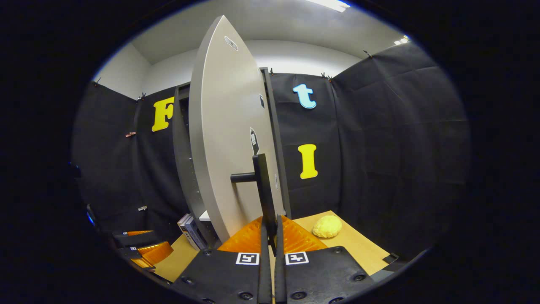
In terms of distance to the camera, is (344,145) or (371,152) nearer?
(371,152)

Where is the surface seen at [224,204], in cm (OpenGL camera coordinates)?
(-4.1, -4.9, -10.7)

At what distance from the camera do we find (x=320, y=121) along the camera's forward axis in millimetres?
1028

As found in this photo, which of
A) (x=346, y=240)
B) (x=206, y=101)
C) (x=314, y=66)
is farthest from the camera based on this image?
(x=314, y=66)

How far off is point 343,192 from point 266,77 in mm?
1154

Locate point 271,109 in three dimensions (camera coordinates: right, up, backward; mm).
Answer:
(1, 159, -393)

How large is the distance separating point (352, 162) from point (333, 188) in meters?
0.30

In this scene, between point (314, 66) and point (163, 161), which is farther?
point (314, 66)

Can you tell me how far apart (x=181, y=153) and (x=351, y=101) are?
1194 mm

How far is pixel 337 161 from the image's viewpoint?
1.06 m

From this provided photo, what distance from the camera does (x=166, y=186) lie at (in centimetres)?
82.5

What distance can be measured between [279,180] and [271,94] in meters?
0.30

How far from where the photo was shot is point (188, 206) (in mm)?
406

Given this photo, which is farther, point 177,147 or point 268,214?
point 177,147

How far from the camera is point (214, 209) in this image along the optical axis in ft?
0.32

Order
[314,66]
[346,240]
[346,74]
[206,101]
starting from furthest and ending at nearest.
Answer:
[314,66] > [346,74] > [346,240] > [206,101]

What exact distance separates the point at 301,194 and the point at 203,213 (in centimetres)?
75.3

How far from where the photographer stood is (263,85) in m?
0.38

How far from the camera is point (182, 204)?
85.4cm

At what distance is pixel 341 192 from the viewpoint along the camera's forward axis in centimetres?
106.6

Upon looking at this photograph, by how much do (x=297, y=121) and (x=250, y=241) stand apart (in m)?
1.00

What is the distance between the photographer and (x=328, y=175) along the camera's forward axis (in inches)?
41.19

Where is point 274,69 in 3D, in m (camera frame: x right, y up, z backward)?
(0.030, 0.910, -1.044)
